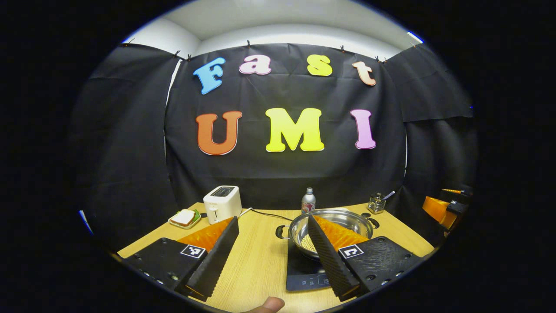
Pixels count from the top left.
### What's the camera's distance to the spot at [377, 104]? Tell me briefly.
The spot at [377, 104] lies at roughly 806mm from the camera.

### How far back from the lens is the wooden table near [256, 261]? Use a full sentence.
The distance between the lens and the wooden table near [256, 261] is 291mm.

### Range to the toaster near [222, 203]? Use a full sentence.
The estimated depth of the toaster near [222, 203] from the camera is 482mm.

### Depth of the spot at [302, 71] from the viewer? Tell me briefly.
The spot at [302, 71] appears at a camera distance of 831mm.

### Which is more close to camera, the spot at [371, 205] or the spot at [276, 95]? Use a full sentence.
Of the spot at [276, 95] and the spot at [371, 205], the one nearer the lens is the spot at [371, 205].

